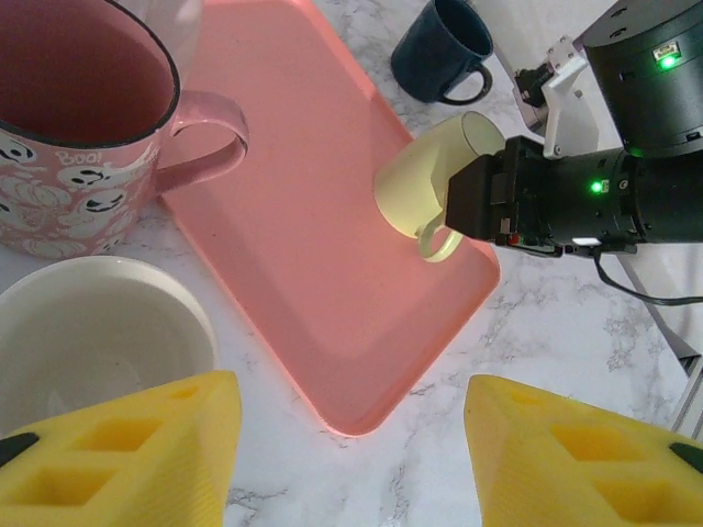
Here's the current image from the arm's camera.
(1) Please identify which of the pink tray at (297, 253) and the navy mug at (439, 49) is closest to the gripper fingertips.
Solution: The pink tray
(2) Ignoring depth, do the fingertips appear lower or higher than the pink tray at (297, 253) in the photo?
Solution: Lower
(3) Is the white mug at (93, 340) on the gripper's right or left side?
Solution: Left
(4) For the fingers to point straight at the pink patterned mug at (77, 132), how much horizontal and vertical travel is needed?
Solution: Left by 16.9 centimetres; up by 1.4 centimetres
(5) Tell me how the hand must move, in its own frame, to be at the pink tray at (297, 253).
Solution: Left by 4.6 centimetres; down by 8.6 centimetres; forward by 22.4 centimetres
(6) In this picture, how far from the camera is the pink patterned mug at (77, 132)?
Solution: 25.7 centimetres
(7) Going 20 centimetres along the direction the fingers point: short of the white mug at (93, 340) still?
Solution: No
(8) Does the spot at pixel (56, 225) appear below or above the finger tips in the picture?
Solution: Above
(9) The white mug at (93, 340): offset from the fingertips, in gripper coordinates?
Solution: Left by 13.5 centimetres; down by 7.1 centimetres; forward by 10.0 centimetres
